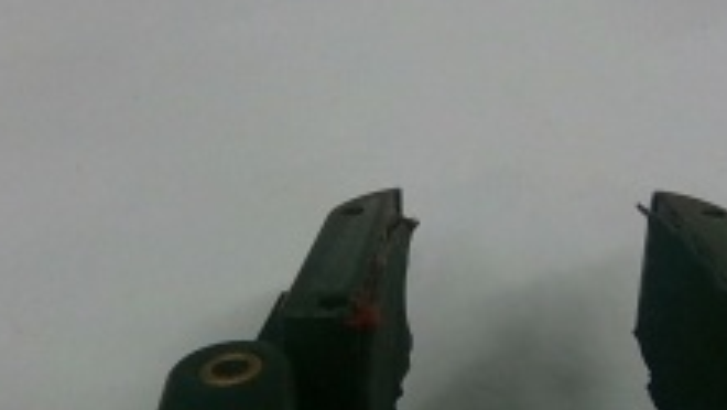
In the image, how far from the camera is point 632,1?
0.171 meters

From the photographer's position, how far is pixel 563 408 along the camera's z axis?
0.377 ft

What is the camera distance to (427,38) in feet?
0.558

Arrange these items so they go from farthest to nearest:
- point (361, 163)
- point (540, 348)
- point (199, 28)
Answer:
point (199, 28) → point (361, 163) → point (540, 348)

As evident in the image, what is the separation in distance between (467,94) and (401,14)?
0.032 meters

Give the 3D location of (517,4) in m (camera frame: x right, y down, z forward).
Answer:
(0.038, -0.049, 0.175)

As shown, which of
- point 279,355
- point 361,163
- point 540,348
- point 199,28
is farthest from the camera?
point 199,28

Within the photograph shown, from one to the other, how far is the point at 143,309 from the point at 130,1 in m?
0.089

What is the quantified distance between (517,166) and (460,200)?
1.4 cm

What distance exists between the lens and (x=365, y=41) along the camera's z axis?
17.1cm

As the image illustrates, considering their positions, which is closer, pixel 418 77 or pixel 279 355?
pixel 279 355

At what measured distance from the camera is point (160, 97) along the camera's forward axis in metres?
0.166

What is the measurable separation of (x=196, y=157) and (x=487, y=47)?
0.069m

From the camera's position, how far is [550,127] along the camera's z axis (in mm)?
149

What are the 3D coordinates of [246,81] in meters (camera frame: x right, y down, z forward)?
(-0.026, -0.028, 0.167)

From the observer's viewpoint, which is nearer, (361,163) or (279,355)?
(279,355)

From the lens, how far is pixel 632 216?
0.437ft

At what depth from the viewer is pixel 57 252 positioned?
0.144 metres

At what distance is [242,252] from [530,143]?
2.43 inches

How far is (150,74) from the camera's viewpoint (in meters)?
0.171

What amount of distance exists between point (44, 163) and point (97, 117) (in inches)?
0.58

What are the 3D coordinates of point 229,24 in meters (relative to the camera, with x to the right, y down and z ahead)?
(-0.031, -0.043, 0.179)

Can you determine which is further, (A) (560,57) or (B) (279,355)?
(A) (560,57)
